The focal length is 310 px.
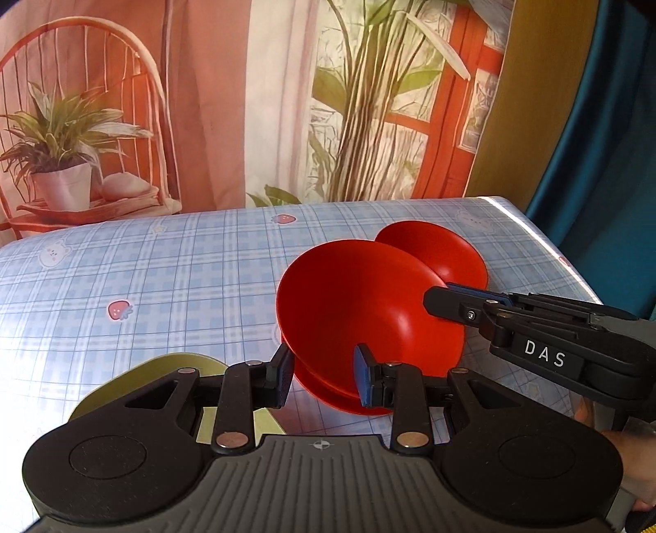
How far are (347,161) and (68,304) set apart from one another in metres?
0.417

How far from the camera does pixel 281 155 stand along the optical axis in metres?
0.427

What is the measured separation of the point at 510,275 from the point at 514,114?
0.296 m

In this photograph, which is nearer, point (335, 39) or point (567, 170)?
point (335, 39)

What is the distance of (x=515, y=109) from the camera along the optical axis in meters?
0.396

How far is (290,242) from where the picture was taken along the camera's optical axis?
340mm

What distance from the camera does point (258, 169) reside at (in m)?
0.439

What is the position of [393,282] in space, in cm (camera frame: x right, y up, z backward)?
(5.2, -0.6, -22.1)

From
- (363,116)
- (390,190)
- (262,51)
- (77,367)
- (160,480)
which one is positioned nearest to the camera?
(160,480)

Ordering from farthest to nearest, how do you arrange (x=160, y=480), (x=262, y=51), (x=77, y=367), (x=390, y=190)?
(x=390, y=190) > (x=262, y=51) > (x=77, y=367) > (x=160, y=480)

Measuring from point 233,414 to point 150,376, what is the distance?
13.8 cm

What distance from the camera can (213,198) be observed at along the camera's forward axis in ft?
1.514

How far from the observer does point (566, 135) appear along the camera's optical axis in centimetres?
43.6

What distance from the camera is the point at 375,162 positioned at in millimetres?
457

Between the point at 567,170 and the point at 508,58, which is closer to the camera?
the point at 508,58

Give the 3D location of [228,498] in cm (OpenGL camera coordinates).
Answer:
(-1.6, -3.9, -4.2)

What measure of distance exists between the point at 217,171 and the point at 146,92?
0.166m

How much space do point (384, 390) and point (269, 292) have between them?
200 millimetres

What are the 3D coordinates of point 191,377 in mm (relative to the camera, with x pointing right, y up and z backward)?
(-40, -32, -86)

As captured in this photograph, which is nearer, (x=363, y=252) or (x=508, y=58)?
(x=363, y=252)

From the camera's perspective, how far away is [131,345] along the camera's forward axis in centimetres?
22.3

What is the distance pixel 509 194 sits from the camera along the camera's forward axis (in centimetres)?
54.1

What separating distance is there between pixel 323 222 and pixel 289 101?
0.570ft
